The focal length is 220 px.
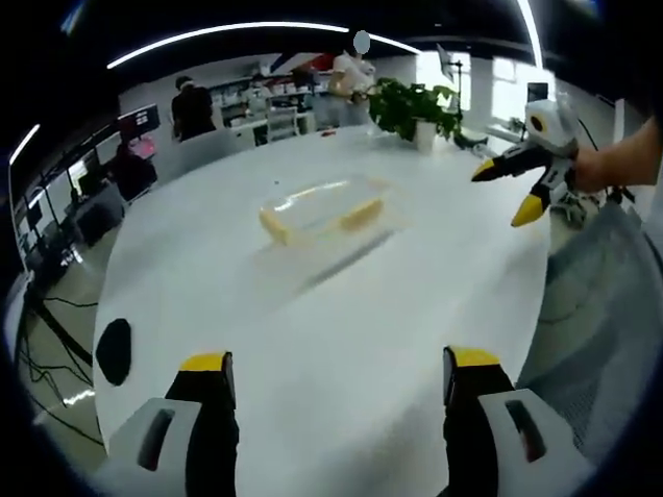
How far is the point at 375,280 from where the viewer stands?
0.844 feet

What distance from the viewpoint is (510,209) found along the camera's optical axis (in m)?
0.369

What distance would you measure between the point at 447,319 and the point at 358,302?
0.100 metres

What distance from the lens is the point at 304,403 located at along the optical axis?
15.2 cm

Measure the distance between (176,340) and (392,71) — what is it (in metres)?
6.348

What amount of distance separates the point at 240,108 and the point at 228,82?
2.343 feet

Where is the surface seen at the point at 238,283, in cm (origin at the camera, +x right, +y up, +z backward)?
(-12.2, -4.6, -26.9)

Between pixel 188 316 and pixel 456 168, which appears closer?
pixel 188 316

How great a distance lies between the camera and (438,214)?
1.194ft

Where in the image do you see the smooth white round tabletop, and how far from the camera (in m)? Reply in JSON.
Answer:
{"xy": [312, 322], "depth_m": 0.219}

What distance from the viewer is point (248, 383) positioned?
0.547ft

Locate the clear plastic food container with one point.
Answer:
(320,210)

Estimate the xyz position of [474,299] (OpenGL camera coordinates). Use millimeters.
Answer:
(168, -60, -216)

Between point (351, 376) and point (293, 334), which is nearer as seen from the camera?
point (351, 376)

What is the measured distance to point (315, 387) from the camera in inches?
6.49

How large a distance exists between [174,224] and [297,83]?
4.769 metres

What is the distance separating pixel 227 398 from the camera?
0.070 metres

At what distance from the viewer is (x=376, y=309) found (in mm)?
225

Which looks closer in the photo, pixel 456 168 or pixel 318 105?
pixel 456 168
